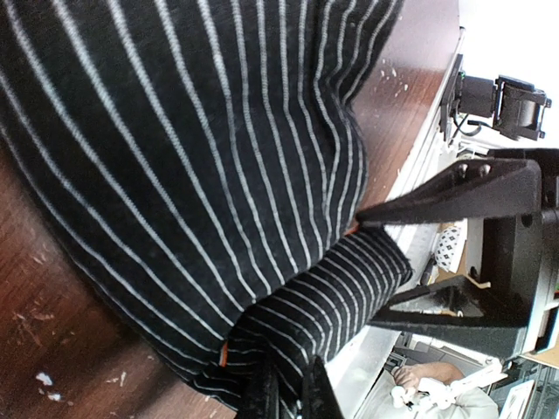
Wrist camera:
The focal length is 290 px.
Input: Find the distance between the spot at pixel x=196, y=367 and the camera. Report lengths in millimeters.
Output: 80 millimeters
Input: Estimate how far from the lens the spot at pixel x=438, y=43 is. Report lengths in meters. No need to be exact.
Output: 0.26 meters
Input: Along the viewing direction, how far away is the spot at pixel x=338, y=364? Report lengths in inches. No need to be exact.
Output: 9 inches
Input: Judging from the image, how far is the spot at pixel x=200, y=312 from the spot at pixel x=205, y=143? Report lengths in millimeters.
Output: 44 millimeters
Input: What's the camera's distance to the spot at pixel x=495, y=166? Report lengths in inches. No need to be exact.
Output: 4 inches
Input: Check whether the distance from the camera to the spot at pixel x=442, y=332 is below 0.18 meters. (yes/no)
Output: yes
